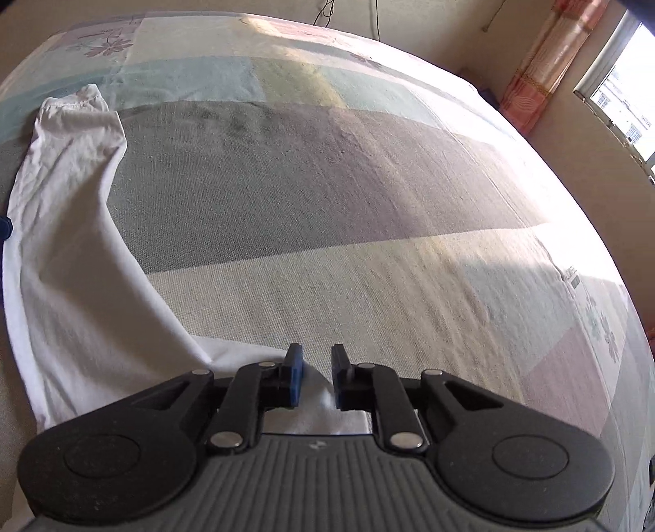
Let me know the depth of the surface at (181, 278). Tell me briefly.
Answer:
18.8 cm or so.
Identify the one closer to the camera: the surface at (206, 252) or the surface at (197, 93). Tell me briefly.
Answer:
That would be the surface at (206, 252).
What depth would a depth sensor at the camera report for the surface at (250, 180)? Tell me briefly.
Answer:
I'd say 25.4 cm.
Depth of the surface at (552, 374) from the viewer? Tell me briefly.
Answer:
About 26.1 cm.
